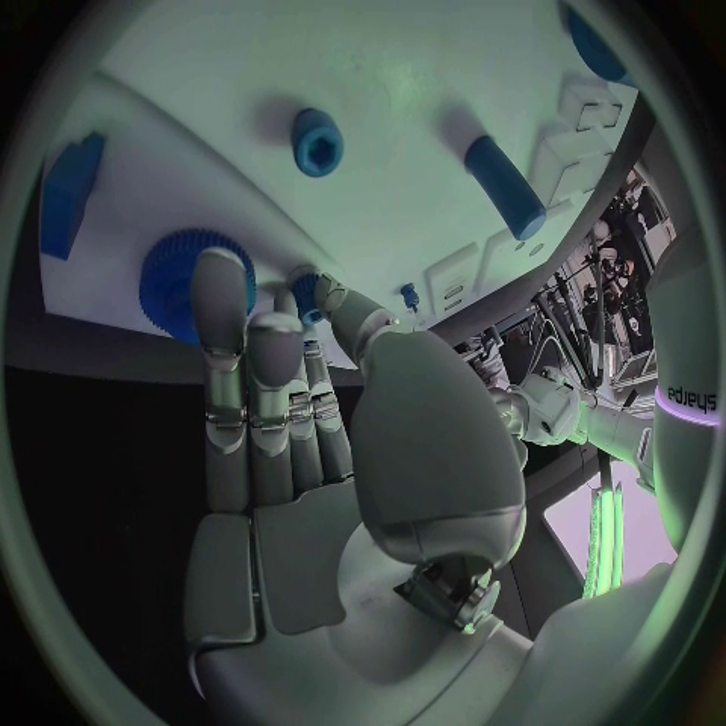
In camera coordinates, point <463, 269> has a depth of 0.167 m.
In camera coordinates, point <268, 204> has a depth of 0.071 m.
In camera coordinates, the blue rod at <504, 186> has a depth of 0.053 m.
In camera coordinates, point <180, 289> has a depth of 0.065 m.
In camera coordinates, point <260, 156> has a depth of 0.045 m.
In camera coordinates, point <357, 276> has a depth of 0.132 m.
